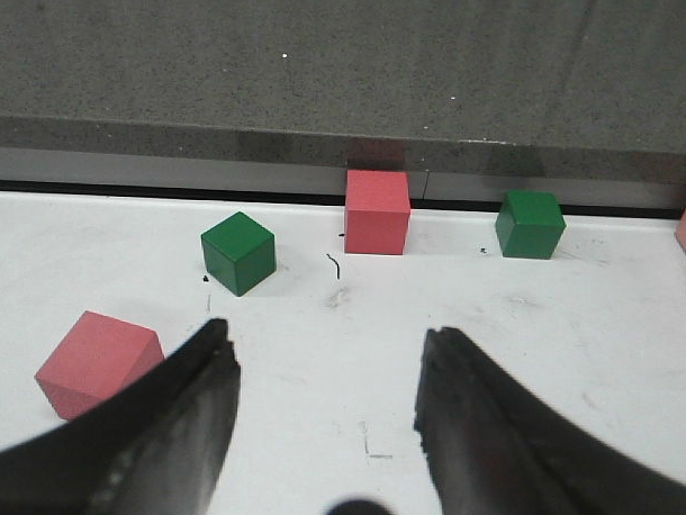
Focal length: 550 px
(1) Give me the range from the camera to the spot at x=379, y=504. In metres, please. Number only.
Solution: 0.396
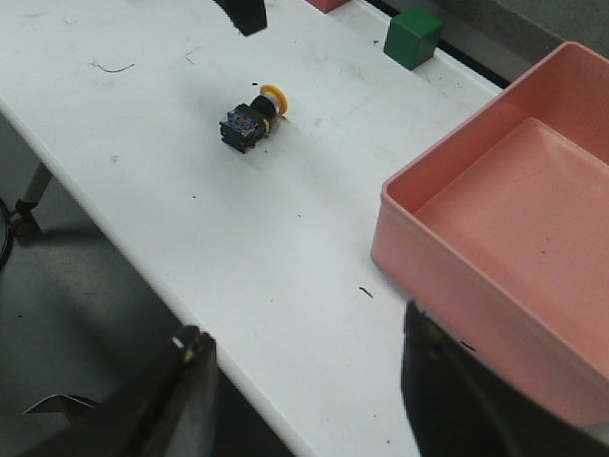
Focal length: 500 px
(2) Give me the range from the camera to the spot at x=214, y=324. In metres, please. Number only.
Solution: 0.426
